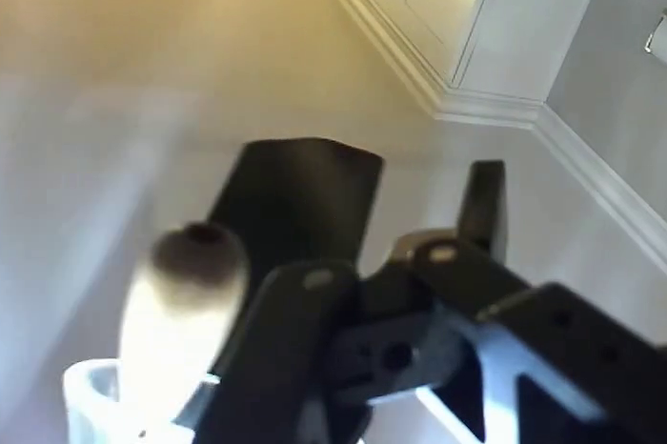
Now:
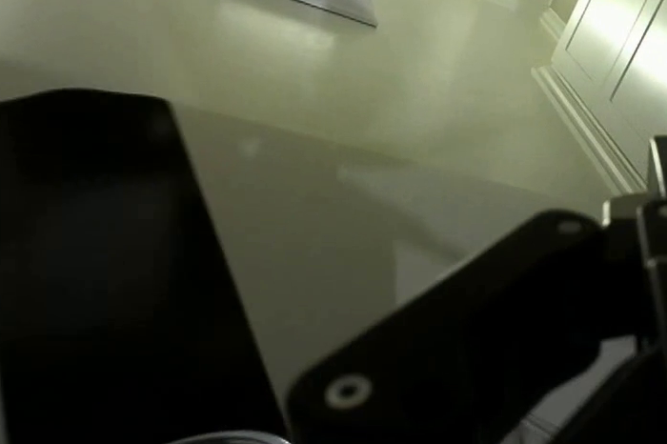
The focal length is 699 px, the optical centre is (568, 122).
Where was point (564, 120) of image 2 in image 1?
[361, 26]
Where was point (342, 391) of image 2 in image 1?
on the gripper
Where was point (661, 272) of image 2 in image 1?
on the gripper
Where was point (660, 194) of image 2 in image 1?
on the gripper
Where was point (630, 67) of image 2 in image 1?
out of view
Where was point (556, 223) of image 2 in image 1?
on the gripper
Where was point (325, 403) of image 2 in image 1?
on the gripper
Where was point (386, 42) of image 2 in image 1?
out of view
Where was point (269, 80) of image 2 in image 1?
out of view
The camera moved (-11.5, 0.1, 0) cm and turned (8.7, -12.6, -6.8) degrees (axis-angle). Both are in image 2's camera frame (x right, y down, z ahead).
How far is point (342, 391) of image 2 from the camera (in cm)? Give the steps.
Same point in image 1: it moves with the camera, so can't triangulate
Depth ~ 8.5 cm
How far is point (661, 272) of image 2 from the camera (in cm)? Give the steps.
Same point in image 1: it moves with the camera, so can't triangulate
Depth ~ 10.3 cm
